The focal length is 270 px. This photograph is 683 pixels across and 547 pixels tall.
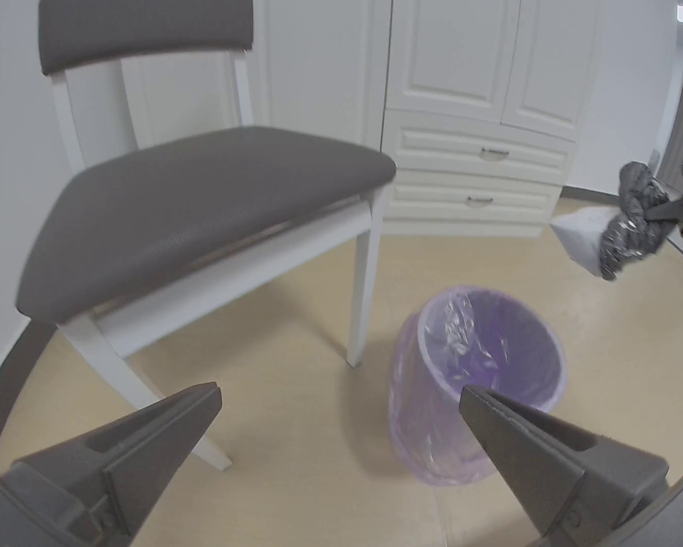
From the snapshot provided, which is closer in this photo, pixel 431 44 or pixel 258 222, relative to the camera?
pixel 258 222

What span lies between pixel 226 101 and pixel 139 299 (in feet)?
2.334

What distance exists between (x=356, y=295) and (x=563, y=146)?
100.0 cm

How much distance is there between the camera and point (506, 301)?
1.312ft

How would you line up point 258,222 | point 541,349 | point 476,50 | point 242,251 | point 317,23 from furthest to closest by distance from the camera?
point 476,50, point 317,23, point 541,349, point 242,251, point 258,222

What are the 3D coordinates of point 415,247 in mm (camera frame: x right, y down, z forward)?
(265, -92, 934)

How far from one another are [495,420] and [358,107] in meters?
0.802

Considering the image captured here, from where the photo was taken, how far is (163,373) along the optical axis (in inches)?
20.32

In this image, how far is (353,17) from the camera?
51.3cm

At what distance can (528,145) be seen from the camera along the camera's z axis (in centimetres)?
75.0

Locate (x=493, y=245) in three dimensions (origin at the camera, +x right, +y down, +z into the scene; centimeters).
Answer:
(60.9, -10.6, 96.8)

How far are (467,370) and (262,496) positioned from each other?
397 mm

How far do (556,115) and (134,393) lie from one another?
4.118 feet

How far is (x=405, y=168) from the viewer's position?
0.810m

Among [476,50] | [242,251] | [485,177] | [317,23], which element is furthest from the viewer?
[485,177]

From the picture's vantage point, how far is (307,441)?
17.41 inches

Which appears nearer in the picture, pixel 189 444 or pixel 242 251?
pixel 189 444

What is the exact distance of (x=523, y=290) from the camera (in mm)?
774

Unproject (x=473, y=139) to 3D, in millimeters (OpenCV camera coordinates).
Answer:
(428, -427, 740)

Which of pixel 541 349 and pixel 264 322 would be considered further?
pixel 264 322

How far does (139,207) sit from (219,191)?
70mm

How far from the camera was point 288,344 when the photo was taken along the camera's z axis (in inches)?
23.84

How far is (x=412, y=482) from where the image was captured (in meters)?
0.388
